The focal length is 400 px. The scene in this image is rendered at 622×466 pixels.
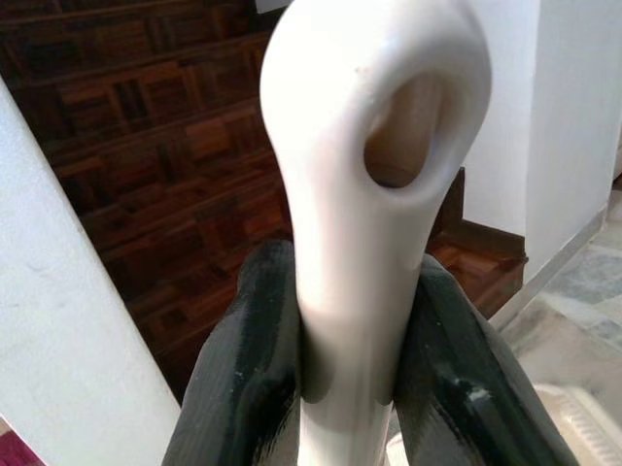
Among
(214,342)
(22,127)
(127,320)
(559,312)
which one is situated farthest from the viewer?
(559,312)

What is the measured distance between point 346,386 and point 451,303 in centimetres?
2.5

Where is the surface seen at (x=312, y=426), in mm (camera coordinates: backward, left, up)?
(-82, 0, -41)

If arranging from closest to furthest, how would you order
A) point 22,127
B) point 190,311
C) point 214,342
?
point 214,342, point 22,127, point 190,311

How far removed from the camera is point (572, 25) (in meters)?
0.887

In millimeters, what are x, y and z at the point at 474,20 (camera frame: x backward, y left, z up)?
(-66, -27, 35)

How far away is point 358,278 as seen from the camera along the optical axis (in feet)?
0.200

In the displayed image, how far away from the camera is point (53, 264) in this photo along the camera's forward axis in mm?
386

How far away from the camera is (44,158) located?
363mm

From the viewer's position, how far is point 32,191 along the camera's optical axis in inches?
14.13

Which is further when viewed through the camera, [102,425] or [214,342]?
[102,425]

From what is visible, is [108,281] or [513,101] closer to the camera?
[108,281]

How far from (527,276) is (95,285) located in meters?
1.054

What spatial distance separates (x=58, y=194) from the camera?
14.66 inches

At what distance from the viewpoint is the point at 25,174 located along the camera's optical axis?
0.352 m

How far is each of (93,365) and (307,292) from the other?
0.465 m

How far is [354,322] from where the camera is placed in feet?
0.213

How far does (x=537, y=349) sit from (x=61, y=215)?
1053mm

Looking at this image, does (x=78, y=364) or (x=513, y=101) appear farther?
(x=513, y=101)

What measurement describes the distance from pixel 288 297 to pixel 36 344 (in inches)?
17.33

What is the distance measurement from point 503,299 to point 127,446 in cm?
90.6

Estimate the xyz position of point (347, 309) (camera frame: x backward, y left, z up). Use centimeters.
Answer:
(-6.4, -0.6, -1.3)

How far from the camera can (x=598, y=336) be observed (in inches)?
38.63
